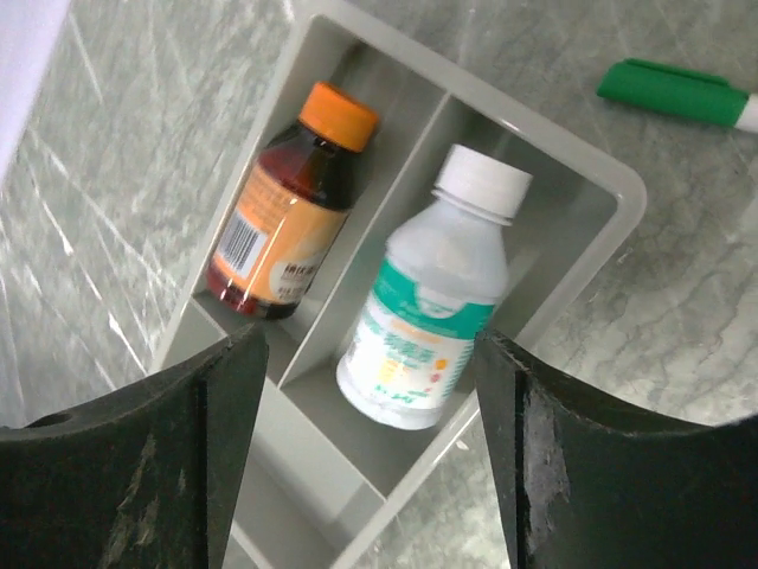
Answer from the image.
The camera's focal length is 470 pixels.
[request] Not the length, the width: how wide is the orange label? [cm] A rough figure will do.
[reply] 4 centimetres.
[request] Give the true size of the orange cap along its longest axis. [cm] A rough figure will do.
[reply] 3 centimetres.
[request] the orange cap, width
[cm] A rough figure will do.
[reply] 2 centimetres.
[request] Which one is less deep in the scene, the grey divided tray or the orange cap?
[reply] The orange cap.
